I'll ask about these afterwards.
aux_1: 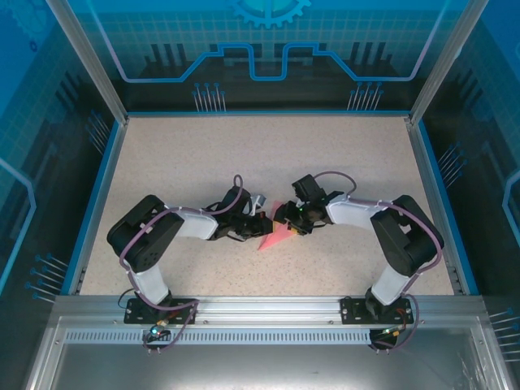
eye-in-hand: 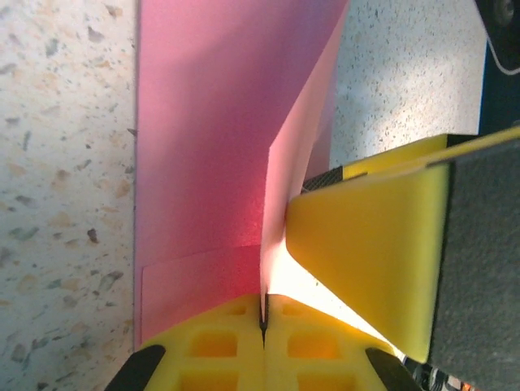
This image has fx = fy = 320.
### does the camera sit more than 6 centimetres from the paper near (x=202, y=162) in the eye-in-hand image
yes

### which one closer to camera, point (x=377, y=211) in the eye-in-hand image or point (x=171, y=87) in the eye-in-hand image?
point (x=377, y=211) in the eye-in-hand image

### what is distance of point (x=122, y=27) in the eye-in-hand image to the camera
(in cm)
7.0 centimetres

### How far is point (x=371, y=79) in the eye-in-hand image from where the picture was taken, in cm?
17.1 centimetres

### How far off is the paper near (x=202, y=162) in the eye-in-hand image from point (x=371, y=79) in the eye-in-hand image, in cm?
12.3 centimetres

